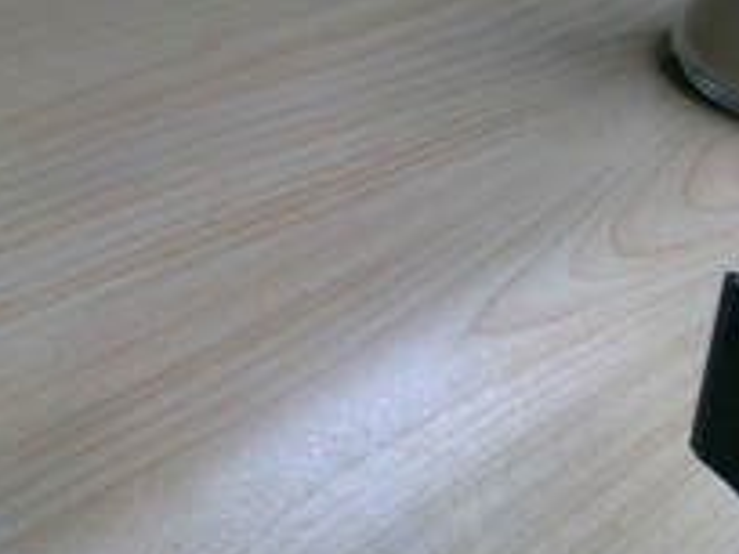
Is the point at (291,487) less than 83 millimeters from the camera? no
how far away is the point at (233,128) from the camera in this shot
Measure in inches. 7.3 inches
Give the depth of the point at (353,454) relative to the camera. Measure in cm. 12.8 centimeters
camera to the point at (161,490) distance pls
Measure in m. 0.117 meters
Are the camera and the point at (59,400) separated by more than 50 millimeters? yes
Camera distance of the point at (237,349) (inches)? 5.5 inches
